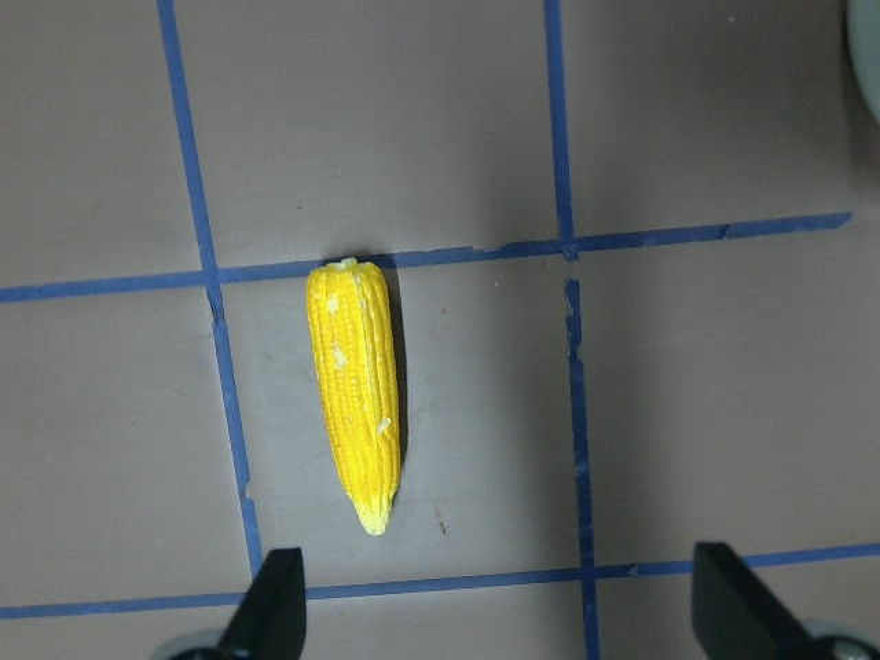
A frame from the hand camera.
### I'm aiming for the corn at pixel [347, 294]: left or right from here?
left

### What vertical offset, in the gripper frame, lies between the corn and the gripper's approach axis? Measure in millimeters. Positive means up.
57

### Along the gripper's pointing direction, how far is the fingertip plane from the corn? Measure in millimeters.
214

